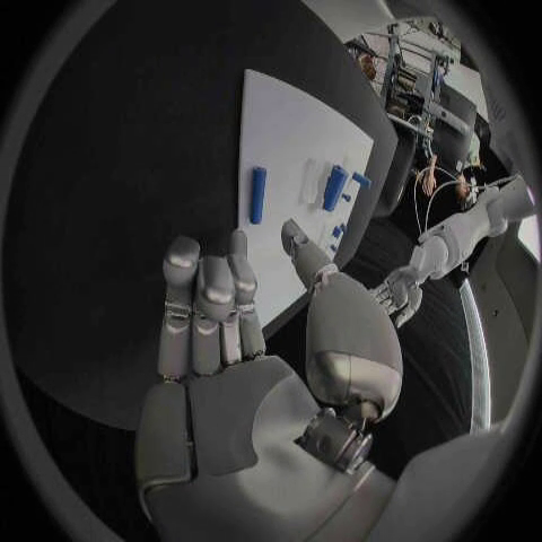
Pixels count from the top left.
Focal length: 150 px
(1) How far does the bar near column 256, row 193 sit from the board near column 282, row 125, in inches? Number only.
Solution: 2.7
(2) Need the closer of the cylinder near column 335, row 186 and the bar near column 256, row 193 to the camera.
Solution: bar
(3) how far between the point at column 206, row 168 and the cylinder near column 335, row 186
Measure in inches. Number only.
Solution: 7.4
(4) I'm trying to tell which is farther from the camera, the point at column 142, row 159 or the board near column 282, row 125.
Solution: board near column 282, row 125
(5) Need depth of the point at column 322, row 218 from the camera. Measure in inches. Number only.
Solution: 11.8
